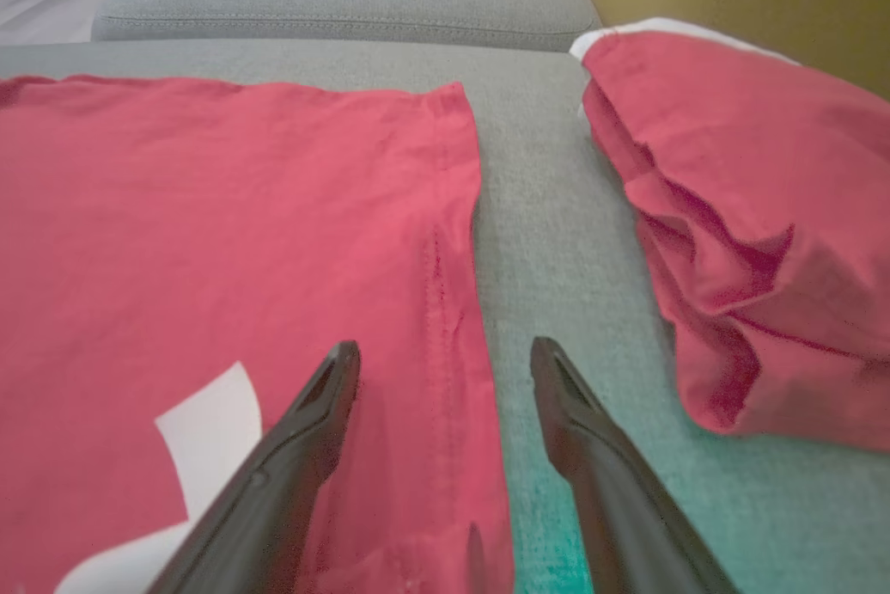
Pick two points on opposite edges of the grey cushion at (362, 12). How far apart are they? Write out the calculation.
Actual span ≈ 50.5 cm
Endpoints: (97, 12), (595, 12)
Span in pixels = 595 − 97 = 498 px
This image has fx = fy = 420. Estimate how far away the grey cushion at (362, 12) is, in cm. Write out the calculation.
Depth = focal length × actual span ÷ span in pixels = 420 × 50.5 ÷ 498 = 42.6 cm
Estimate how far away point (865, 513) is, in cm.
10.0
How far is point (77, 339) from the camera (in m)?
0.111
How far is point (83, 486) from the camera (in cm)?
9.1
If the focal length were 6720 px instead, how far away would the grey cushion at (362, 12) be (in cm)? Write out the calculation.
Depth = focal length × actual span ÷ span in pixels = 6720 × 50.5 ÷ 498 = 681.4 cm
